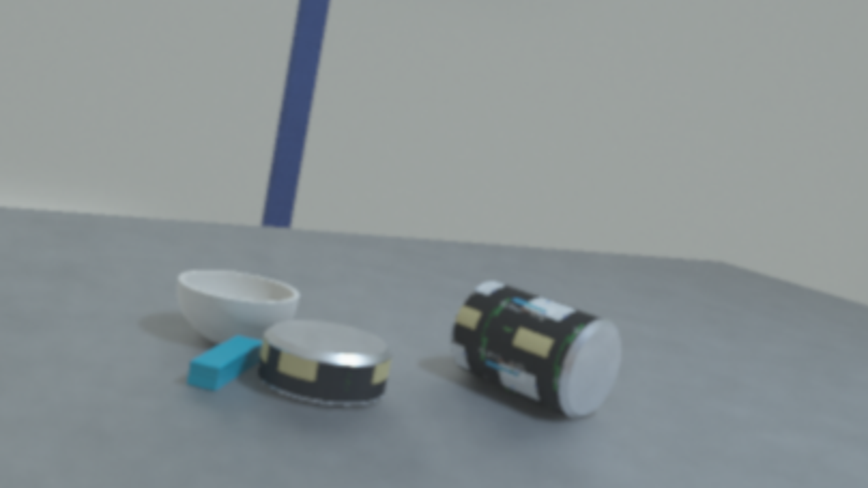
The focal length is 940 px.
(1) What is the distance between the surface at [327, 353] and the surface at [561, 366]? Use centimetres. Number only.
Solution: 16.3
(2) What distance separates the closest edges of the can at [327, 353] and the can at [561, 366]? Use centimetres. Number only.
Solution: 7.2
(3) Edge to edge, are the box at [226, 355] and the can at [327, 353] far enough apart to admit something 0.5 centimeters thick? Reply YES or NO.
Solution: YES
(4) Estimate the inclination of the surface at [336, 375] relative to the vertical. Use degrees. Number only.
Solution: 1
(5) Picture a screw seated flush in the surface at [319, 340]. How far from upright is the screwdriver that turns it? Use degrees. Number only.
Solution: 1
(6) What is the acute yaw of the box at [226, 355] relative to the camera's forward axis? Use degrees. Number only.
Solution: 9
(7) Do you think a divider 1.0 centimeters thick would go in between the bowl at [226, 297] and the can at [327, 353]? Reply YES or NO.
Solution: YES
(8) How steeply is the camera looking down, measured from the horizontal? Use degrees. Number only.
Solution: 8
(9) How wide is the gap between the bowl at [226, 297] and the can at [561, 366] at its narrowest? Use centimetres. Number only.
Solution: 11.6
